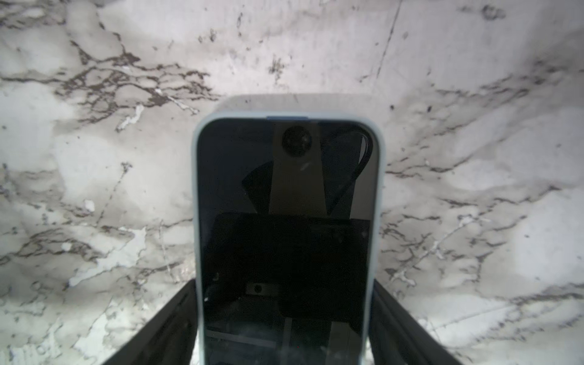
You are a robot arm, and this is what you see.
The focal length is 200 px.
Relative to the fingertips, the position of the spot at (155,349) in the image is lower.
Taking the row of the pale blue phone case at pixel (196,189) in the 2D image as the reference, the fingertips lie below it.
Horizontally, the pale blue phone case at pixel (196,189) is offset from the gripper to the left.
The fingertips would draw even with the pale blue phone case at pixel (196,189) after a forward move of 9 millimetres.
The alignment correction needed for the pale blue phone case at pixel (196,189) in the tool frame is 34 millimetres to the left and 46 millimetres up.
